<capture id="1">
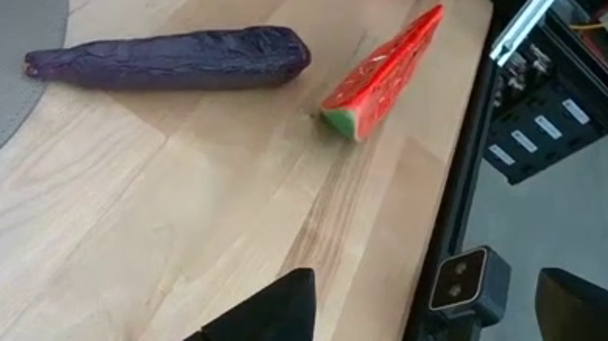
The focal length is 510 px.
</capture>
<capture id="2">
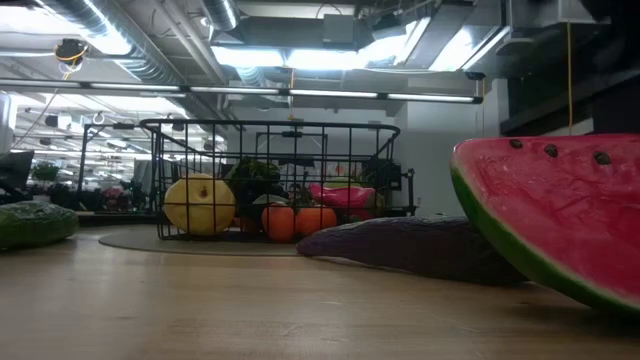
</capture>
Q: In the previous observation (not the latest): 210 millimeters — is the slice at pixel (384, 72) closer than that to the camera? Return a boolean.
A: False
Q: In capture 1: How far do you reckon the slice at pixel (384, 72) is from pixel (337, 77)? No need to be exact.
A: About 73 millimeters
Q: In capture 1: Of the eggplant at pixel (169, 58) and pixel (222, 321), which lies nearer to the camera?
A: Pixel (222, 321)
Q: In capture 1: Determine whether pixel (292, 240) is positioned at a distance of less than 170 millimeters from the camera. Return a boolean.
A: False
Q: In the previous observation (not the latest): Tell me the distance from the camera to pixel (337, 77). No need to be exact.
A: About 413 millimeters
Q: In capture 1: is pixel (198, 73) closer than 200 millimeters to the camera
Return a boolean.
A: False
